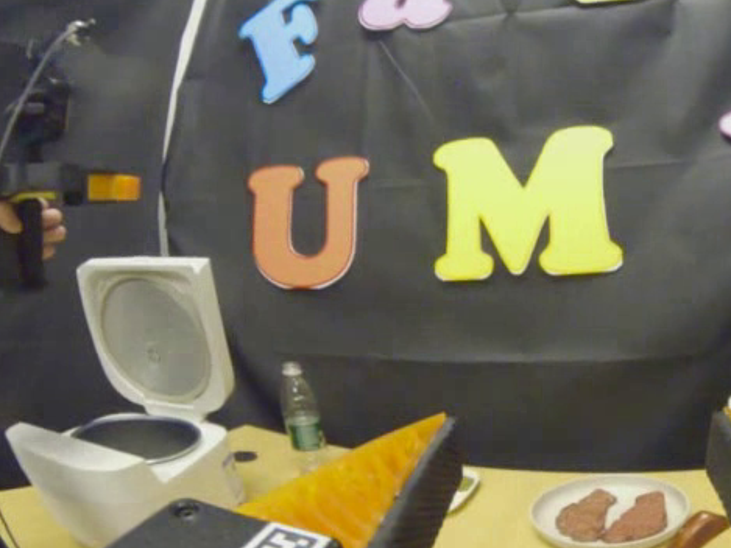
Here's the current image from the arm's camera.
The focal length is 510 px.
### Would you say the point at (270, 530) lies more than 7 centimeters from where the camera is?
yep

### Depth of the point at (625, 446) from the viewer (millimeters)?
about 760 millimeters

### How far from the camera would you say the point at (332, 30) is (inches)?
about 44.4 inches

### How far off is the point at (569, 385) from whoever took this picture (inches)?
about 32.0 inches

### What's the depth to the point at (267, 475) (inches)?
about 32.9 inches

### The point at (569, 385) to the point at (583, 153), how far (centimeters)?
about 48.9 centimeters

